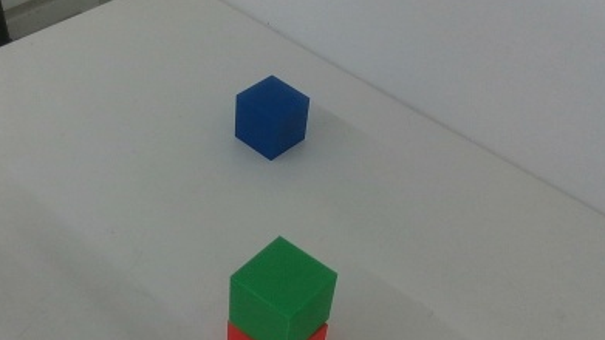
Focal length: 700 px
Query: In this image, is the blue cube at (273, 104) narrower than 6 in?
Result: Yes.
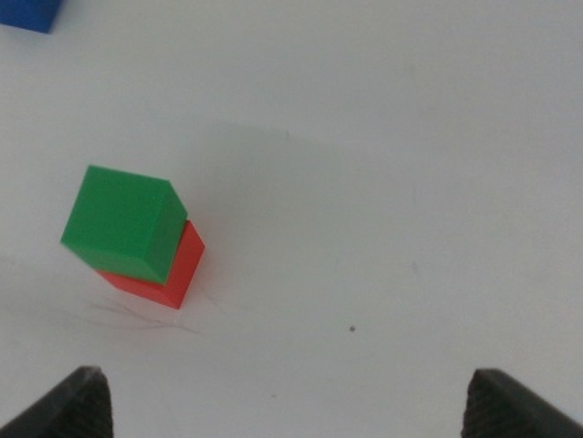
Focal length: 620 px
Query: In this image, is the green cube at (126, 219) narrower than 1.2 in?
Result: No.
